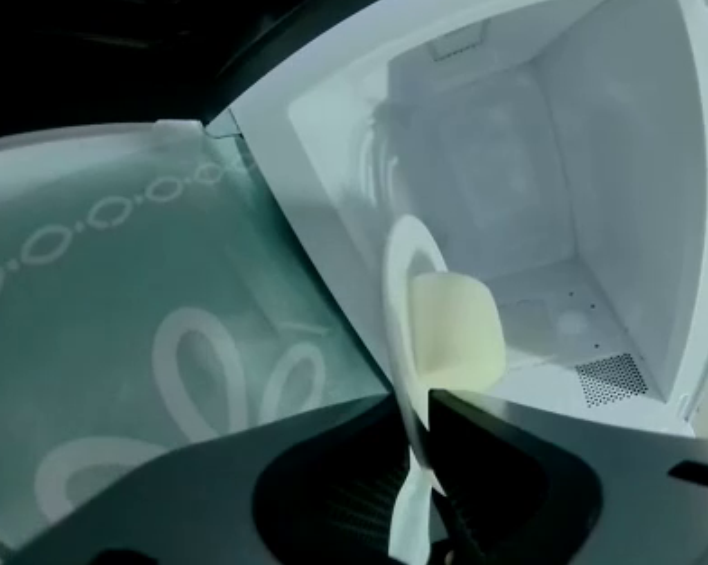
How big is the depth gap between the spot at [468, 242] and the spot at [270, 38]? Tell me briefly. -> About 29.1 centimeters.
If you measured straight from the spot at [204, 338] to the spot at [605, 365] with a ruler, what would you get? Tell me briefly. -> About 29.5 centimeters apart.
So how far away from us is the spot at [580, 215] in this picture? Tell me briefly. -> Looks like 25.8 centimeters.
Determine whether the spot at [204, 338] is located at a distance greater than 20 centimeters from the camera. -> No.
